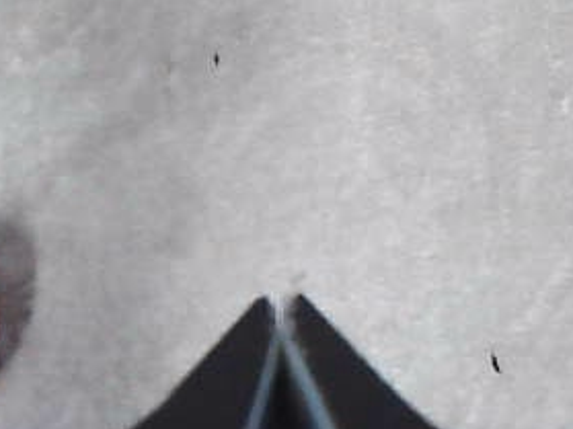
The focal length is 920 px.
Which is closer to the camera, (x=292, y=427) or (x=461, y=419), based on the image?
(x=292, y=427)

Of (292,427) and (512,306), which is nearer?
(292,427)

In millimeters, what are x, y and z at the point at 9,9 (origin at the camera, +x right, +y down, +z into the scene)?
(-136, -101, 448)

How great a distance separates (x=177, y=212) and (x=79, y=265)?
0.058 meters

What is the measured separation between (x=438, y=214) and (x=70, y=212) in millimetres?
175

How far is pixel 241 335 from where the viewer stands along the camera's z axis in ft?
0.380

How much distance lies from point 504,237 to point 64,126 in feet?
0.696

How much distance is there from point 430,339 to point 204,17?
164mm

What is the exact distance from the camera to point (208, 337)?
0.371m

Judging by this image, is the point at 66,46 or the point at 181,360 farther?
the point at 66,46

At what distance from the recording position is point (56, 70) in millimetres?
427

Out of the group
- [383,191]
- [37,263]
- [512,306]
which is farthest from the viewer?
[37,263]

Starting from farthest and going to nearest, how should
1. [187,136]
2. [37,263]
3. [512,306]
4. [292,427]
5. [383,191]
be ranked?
[37,263] → [187,136] → [383,191] → [512,306] → [292,427]

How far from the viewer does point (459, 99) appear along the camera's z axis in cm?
32.3

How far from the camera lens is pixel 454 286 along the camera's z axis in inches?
12.58

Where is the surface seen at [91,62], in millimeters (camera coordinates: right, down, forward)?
(-89, -69, 417)

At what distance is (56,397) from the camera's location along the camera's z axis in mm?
410

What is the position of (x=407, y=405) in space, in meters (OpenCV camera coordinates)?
(0.013, 0.020, 0.100)

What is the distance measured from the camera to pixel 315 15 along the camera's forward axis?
35.6 centimetres

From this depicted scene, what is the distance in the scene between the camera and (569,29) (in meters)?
0.304

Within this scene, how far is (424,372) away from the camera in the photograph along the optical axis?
0.323 metres

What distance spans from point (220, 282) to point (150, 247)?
0.039 metres

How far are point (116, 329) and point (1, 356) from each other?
0.069 m
